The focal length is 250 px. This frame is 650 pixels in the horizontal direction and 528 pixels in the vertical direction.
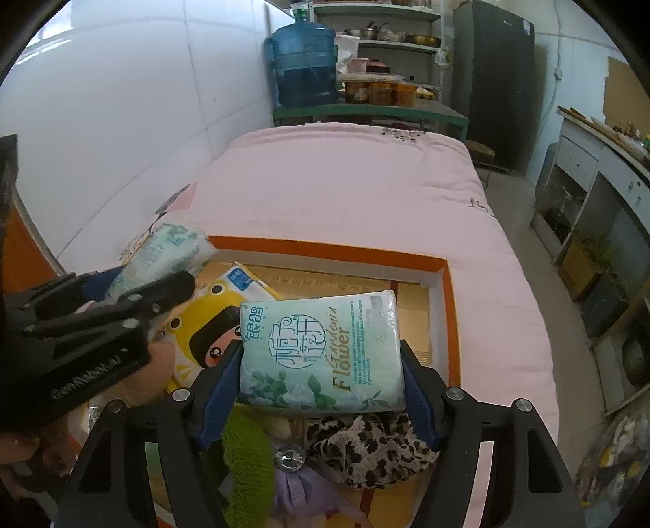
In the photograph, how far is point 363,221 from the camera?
26.7 centimetres

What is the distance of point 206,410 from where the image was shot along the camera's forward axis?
67mm

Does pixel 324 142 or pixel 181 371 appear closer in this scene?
pixel 181 371

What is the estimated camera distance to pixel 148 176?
0.334 metres

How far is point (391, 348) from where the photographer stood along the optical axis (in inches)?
3.84

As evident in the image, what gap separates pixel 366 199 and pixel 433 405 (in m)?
0.271

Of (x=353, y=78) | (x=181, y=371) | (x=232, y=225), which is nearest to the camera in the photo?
(x=181, y=371)

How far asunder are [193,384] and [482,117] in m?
2.170

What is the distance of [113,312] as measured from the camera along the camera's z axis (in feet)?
0.266

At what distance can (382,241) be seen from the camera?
24.3 centimetres

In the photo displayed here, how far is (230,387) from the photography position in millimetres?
89

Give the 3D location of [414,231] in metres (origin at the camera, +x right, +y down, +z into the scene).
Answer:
(0.101, -0.050, 0.252)

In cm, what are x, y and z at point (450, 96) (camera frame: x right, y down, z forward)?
(107.9, -151.6, 146.8)

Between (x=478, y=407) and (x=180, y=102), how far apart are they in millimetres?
606

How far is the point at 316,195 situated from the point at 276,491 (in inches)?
12.05

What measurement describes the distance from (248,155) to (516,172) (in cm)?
226.4

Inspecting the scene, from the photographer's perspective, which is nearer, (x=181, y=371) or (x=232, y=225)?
(x=181, y=371)

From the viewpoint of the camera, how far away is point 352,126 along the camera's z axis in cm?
46.2

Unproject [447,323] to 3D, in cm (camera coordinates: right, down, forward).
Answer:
(8.5, 3.0, 15.3)

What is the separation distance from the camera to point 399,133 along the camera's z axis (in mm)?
453

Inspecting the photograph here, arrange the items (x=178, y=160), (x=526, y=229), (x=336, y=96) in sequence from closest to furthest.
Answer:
(x=178, y=160) < (x=336, y=96) < (x=526, y=229)

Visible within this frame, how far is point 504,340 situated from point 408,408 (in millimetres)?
137

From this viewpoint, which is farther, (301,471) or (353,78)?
(353,78)
